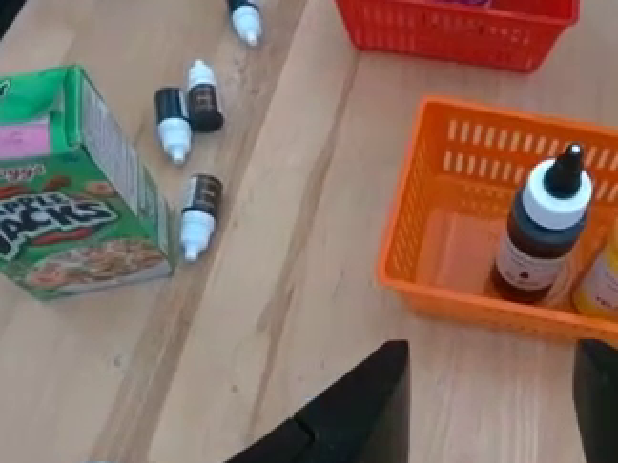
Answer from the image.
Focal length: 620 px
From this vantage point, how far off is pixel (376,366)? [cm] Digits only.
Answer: 9.2
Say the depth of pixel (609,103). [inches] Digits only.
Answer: 14.9
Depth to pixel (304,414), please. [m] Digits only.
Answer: 0.076
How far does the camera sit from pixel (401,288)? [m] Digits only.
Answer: 0.274
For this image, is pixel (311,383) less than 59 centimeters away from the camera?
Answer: yes
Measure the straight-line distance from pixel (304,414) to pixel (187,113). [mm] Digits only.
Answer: 337
